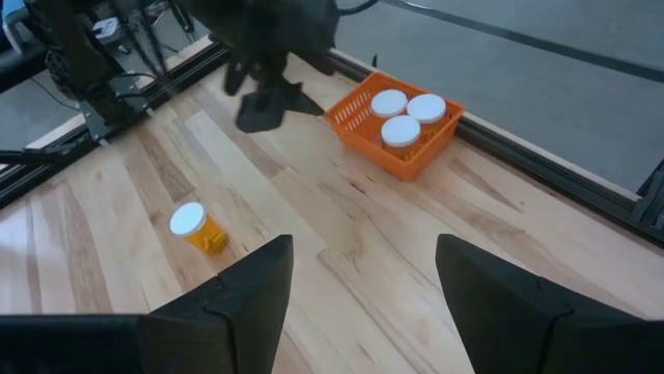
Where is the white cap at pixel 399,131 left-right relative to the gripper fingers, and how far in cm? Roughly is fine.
Right by 7 cm.
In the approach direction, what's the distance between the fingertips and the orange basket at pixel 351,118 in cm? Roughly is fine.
40 cm.
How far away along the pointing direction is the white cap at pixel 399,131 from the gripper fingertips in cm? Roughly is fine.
30 cm.
